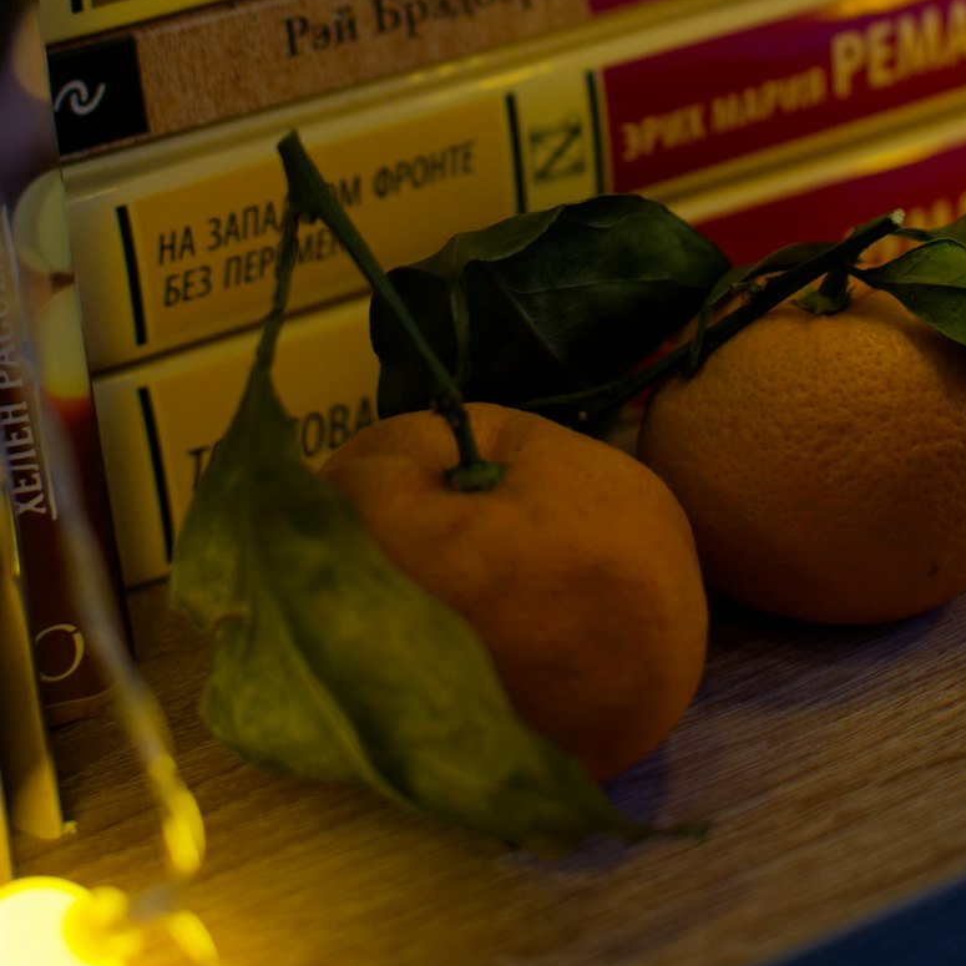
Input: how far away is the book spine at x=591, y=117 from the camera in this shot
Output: Estimated at 0.516m.
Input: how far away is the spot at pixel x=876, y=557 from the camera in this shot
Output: Estimated at 0.449m.
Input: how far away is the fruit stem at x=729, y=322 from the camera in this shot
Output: Estimated at 0.464m.
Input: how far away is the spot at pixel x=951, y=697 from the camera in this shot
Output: Estimated at 0.453m.
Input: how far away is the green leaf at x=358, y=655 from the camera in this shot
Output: Estimated at 0.402m.
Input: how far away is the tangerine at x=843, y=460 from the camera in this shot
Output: Estimated at 0.444m.
